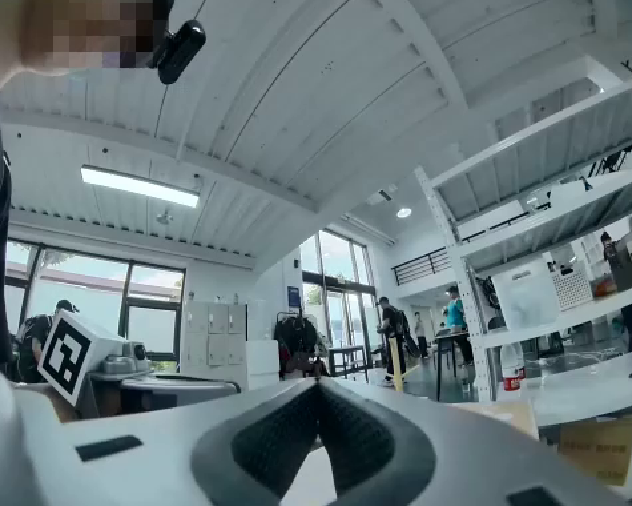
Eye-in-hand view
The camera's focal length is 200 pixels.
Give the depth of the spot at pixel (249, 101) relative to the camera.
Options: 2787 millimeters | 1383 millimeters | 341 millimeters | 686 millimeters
1383 millimeters
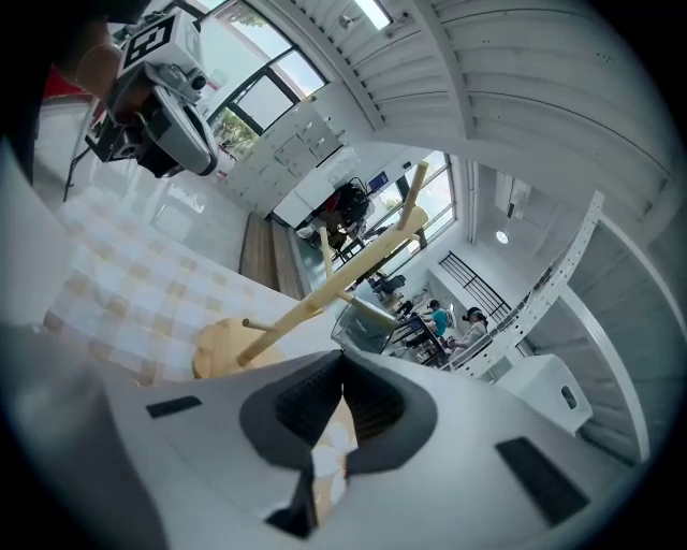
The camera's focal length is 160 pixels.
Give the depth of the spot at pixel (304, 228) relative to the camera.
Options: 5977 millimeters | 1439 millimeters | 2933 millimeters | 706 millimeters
2933 millimeters
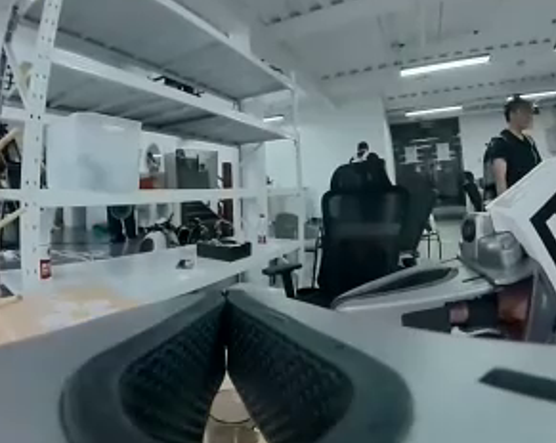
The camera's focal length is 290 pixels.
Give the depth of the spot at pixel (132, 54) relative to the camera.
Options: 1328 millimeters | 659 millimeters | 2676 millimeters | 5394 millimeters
1328 millimeters
